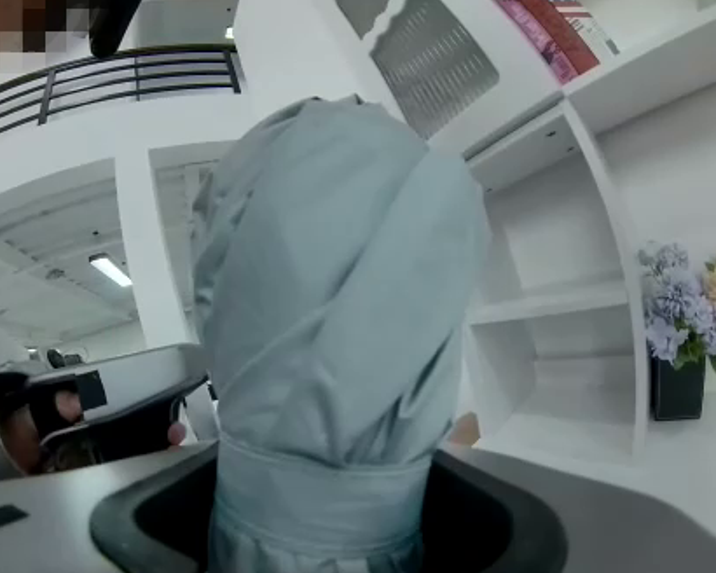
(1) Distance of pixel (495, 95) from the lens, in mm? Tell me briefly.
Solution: It's roughly 304mm from the lens.
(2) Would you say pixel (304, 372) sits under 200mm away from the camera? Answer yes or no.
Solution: Yes
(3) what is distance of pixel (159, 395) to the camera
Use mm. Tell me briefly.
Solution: About 110mm from the camera.
